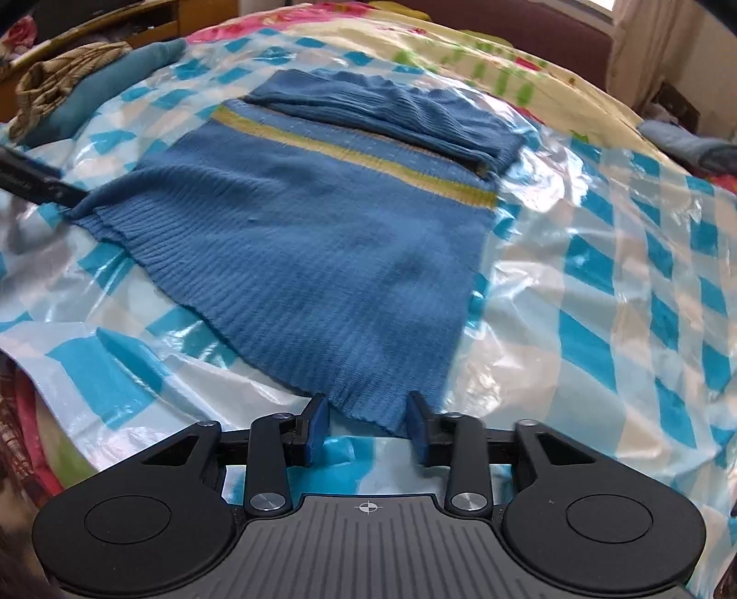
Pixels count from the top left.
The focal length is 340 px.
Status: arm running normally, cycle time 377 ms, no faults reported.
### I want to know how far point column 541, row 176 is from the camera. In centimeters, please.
33.1 centimetres.

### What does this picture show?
A gripper holds the edge of a blue knitted garment with a yellow stripe, spread on a blue and white checked plastic sheet, with another gripper at the left edge and more fabrics in the background.

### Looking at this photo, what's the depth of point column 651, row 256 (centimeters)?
28.4 centimetres.

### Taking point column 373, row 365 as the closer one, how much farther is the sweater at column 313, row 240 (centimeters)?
5.4 centimetres.

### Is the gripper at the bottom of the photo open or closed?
Its two fingers are apart, so it is open.

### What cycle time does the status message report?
377 ms

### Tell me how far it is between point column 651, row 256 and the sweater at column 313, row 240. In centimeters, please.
35.6 centimetres.

